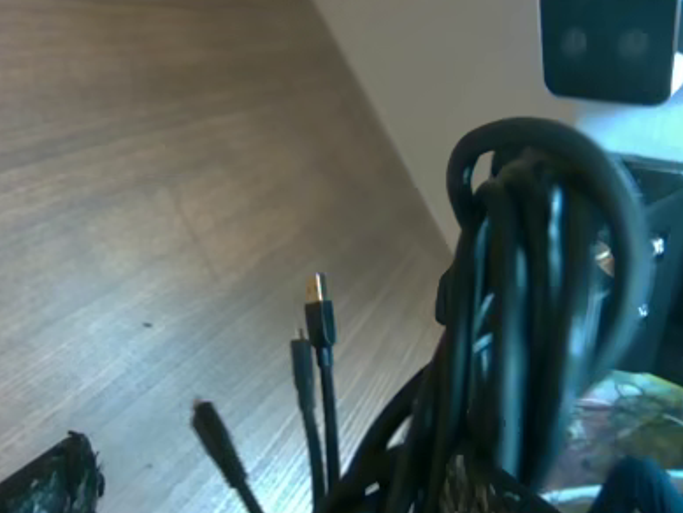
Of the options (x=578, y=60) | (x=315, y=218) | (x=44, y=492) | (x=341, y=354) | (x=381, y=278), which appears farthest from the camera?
(x=381, y=278)

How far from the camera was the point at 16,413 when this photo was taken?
298 mm

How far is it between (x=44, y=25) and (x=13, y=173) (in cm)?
13.8

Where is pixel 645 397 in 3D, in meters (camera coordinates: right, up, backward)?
(1.184, -0.557, -2.357)

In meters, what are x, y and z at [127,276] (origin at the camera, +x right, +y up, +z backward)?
(-0.153, -0.014, -0.392)

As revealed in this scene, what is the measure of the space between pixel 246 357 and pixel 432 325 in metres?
0.358

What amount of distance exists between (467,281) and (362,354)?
0.502 m

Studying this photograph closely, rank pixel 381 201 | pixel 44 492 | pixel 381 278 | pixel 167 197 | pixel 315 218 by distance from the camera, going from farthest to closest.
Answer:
1. pixel 381 201
2. pixel 381 278
3. pixel 315 218
4. pixel 167 197
5. pixel 44 492

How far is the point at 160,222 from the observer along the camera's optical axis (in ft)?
1.433

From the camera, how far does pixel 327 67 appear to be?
78.5cm

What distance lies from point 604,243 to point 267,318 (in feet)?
1.345

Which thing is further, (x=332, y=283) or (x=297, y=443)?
(x=332, y=283)

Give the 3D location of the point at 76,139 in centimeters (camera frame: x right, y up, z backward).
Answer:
(-19.4, 8.5, -39.8)

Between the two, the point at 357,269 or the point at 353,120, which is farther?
the point at 353,120

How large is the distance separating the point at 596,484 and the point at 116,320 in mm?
2429

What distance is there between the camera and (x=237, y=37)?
2.044 feet

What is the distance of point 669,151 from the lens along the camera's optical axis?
20.7 centimetres

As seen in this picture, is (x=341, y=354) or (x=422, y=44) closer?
(x=341, y=354)

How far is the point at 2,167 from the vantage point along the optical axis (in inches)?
13.46

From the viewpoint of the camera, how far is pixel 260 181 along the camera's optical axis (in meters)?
0.564

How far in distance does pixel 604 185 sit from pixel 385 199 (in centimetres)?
67.4

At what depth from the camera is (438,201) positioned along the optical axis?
885mm

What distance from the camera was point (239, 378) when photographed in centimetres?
44.6
